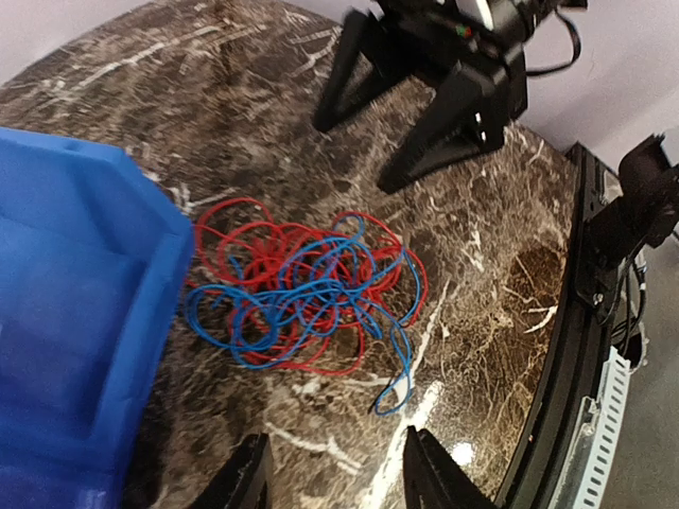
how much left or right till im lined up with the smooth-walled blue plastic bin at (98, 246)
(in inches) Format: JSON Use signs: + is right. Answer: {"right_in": -7.1}
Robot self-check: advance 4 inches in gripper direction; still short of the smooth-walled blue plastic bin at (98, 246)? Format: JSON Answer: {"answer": true}
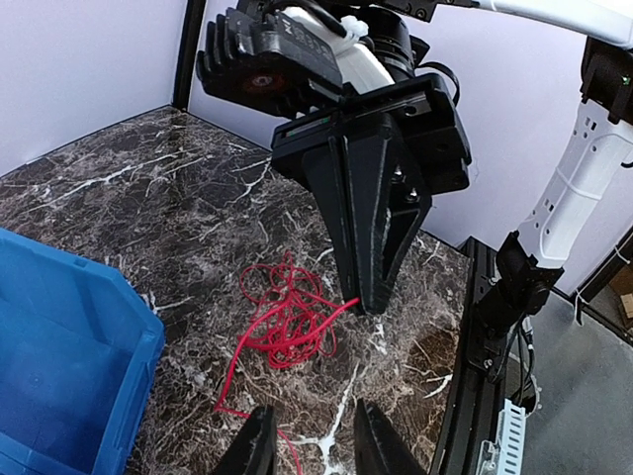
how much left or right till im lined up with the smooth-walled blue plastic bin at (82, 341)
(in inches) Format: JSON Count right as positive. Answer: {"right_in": -8.7}
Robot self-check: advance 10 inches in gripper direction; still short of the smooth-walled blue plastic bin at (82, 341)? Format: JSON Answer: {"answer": false}
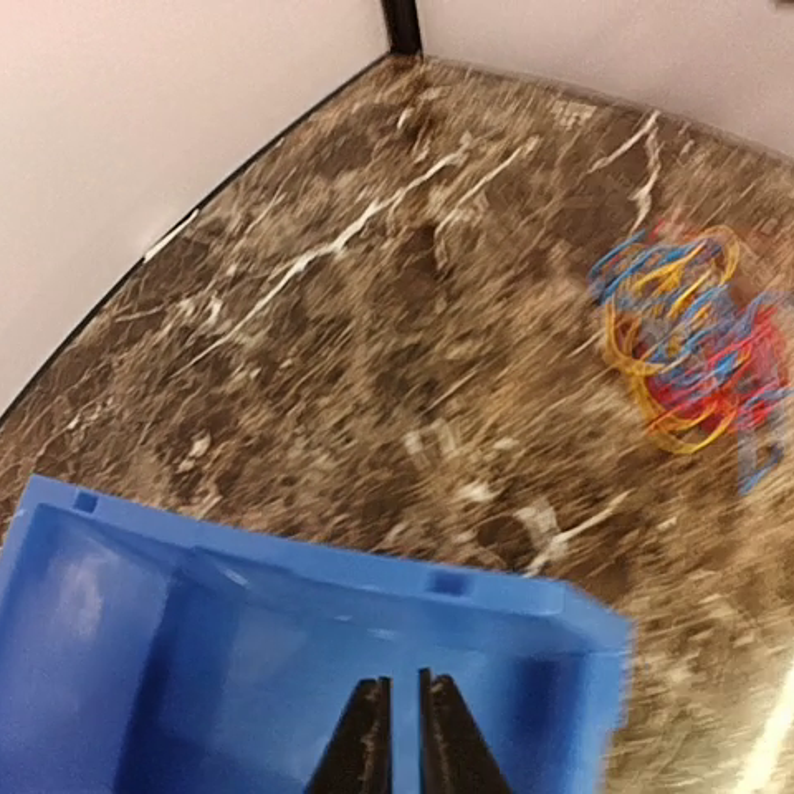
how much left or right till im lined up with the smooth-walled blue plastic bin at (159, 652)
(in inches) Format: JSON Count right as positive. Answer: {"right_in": -4.9}
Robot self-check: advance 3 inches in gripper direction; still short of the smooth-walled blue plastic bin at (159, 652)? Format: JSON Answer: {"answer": true}
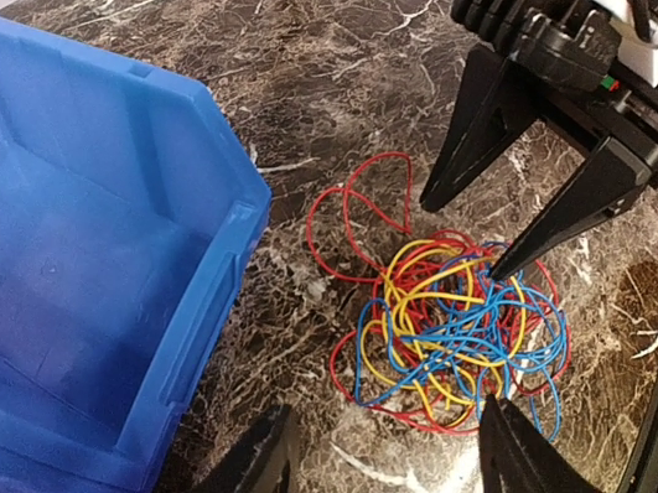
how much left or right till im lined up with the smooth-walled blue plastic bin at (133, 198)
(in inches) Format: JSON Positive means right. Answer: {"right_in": -6.0}
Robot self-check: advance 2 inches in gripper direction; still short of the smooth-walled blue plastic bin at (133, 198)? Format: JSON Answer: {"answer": true}
